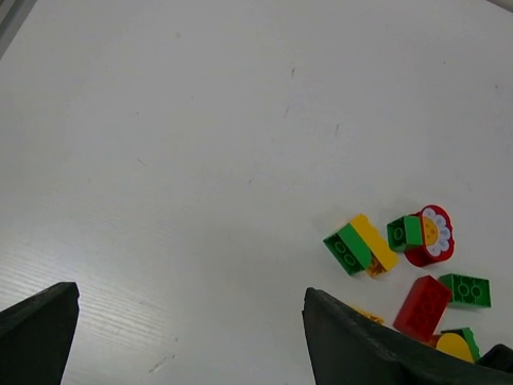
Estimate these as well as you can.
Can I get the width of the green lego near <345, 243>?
To fit around the green lego near <345, 243>, the fingers should spread 4.5cm.
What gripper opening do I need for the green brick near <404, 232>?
The green brick near <404, 232> measures 3.5cm across.
